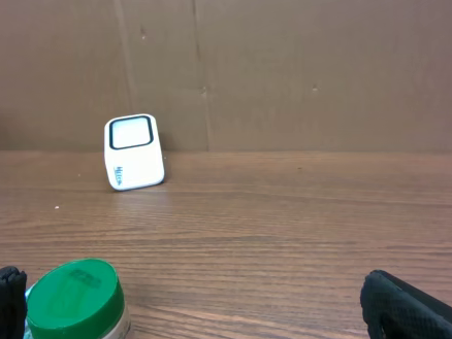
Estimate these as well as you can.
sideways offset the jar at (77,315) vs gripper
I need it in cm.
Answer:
Looks like 8.2 cm to the left.
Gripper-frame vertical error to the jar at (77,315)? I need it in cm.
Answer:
Go 11.1 cm down.
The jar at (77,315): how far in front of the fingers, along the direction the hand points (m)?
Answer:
Still 0.085 m.
